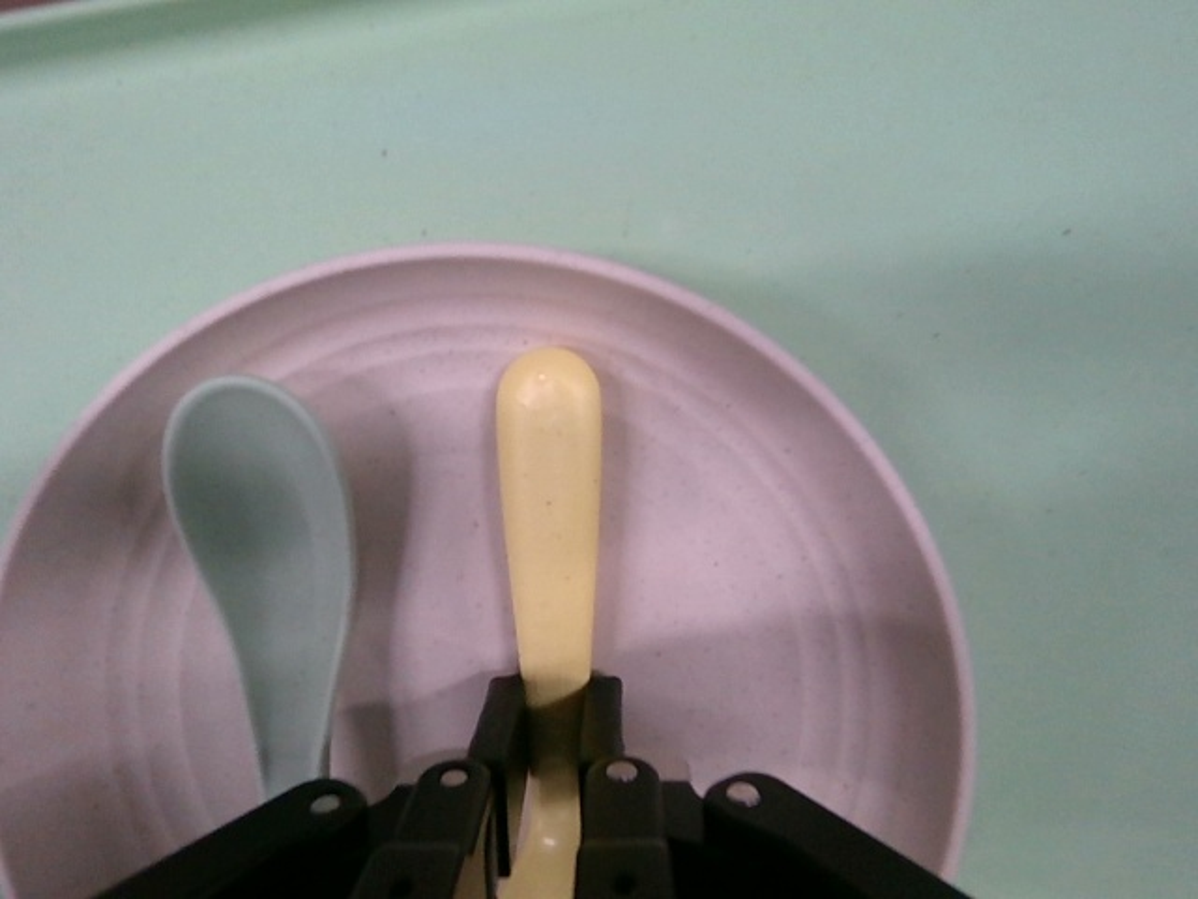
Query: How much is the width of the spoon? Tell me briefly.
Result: Just about 3.0cm.
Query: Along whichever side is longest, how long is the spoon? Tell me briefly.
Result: Looks like 7.2cm.
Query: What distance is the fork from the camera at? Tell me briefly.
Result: About 14.3cm.
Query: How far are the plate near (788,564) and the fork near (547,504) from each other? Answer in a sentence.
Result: That's roughly 5.7cm.
